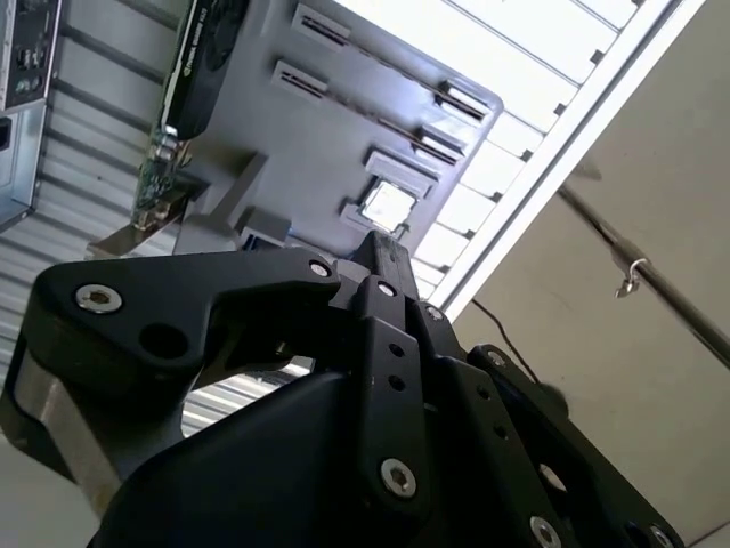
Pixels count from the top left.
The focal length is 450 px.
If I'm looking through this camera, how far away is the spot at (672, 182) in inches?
~47.7 inches.
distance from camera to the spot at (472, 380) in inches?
~3.7 inches.
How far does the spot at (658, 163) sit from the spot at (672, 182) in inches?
~3.0 inches.
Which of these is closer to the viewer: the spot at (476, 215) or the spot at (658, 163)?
The spot at (476, 215).
